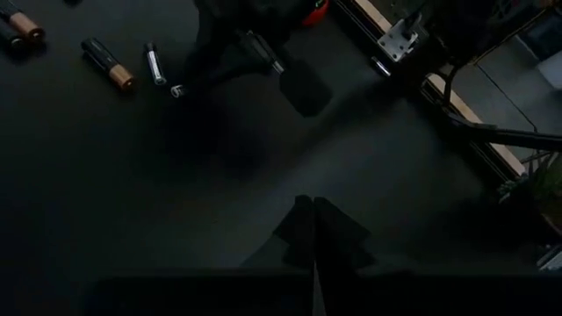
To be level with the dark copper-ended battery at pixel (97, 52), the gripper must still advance fifteen centimetres.
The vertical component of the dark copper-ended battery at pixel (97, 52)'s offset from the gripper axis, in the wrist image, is six centimetres up.
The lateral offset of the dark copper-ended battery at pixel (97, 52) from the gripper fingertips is sixteen centimetres left.
